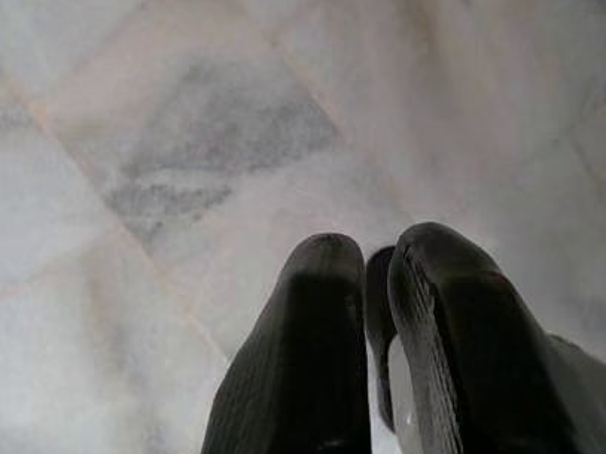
camera depth of the floor tiles at (122, 137): 67.4 centimeters.
measured depth of the point at (304, 218): 65.7 centimeters.
camera-to-point at (423, 98) distance: 65.4 centimeters.
straight-line distance the floor tiles at (122, 137) to the point at (219, 319): 22.5 centimeters.
the point at (304, 218)–the point at (81, 125) distance: 26.6 centimeters.
distance from camera to the point at (81, 125): 67.7 centimeters.
the point at (106, 232) depth: 67.2 centimeters.
the point at (219, 319) z distance from camera: 66.0 centimeters.
